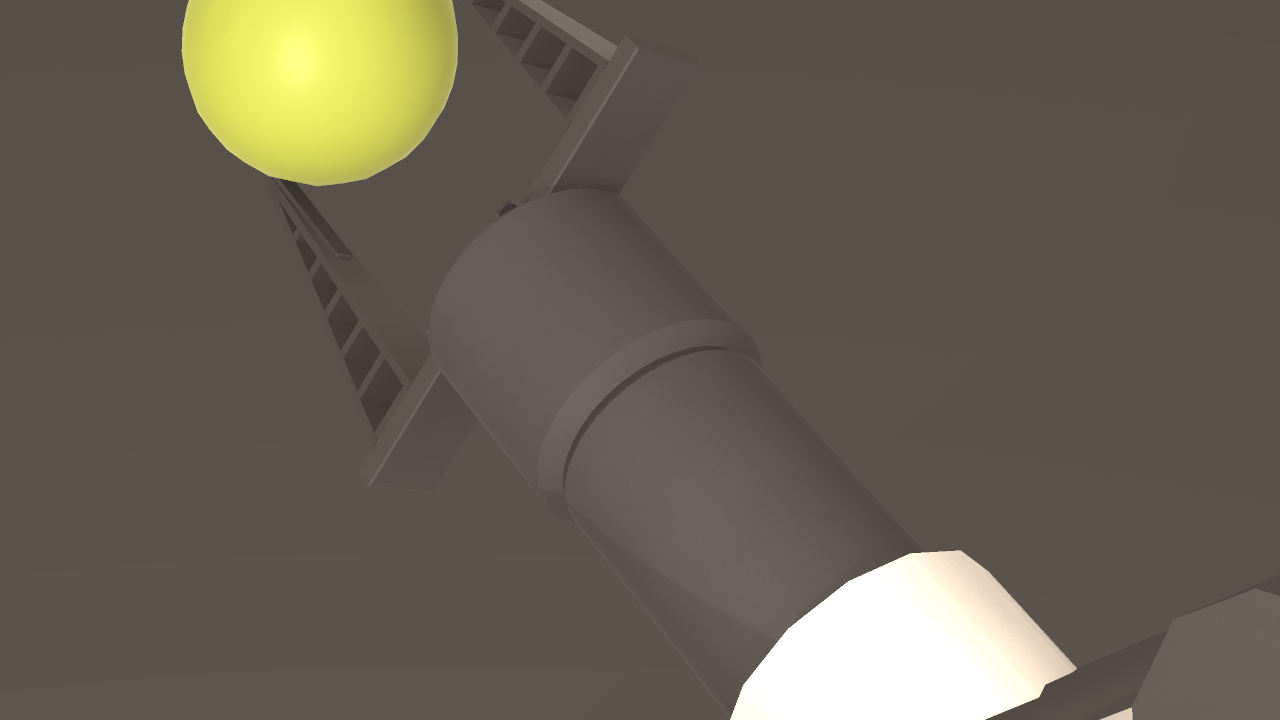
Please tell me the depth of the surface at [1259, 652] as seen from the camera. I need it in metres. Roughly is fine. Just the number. 0.3
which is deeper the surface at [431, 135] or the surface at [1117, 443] surface at [431, 135]
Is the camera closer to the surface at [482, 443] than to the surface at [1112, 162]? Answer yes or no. yes
